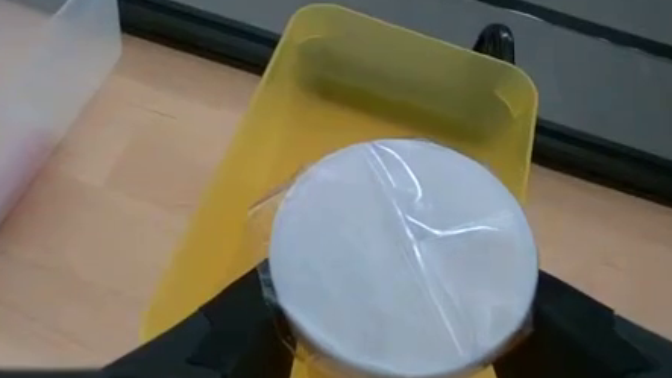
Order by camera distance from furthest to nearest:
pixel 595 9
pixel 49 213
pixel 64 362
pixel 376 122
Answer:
pixel 595 9 → pixel 376 122 → pixel 49 213 → pixel 64 362

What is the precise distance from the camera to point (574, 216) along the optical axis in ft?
0.95

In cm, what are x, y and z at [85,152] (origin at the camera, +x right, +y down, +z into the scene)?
(-13.3, -1.9, 26.3)

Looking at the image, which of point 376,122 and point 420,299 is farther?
point 376,122

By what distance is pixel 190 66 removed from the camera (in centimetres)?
29.9

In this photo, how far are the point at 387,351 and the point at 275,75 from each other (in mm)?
191

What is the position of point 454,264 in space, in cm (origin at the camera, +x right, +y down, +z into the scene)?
(1.9, 1.2, 7.8)

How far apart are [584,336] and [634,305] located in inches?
9.69

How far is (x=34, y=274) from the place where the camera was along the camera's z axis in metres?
0.23

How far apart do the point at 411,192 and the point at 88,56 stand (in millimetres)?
236

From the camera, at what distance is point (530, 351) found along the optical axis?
7.9 centimetres

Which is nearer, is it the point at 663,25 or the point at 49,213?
the point at 49,213

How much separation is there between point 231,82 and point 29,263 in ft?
0.47

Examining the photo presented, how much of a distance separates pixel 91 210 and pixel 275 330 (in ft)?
0.67

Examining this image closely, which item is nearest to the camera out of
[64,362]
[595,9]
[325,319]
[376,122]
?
[325,319]

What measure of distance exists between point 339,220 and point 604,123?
112.5 cm

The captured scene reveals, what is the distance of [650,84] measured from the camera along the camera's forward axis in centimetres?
112.4

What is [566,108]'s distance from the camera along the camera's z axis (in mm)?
1043

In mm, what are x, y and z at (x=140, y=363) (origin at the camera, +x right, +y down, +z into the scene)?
(-24, 22, 61)

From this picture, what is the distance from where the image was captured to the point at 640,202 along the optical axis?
0.988ft

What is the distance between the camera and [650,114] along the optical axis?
107.7 cm

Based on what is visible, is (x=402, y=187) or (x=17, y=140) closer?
(x=402, y=187)

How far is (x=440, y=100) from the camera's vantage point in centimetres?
28.1
